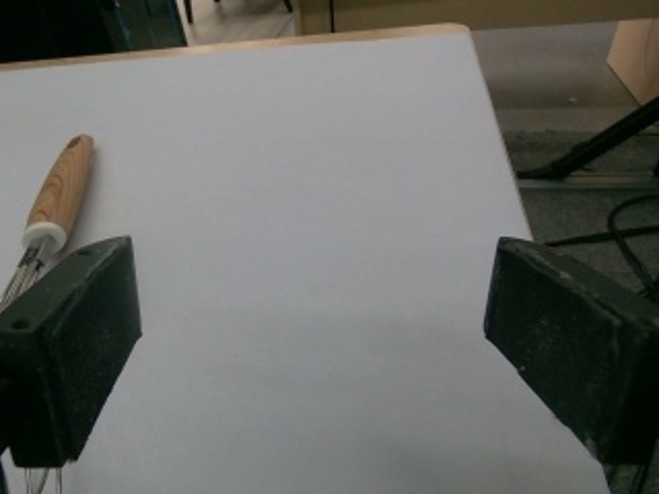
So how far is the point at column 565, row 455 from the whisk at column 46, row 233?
0.213 m.
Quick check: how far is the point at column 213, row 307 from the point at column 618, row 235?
1.181 m.
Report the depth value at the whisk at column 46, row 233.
0.193 m.
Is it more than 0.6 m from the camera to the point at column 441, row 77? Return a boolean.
False
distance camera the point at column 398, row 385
0.145 m.
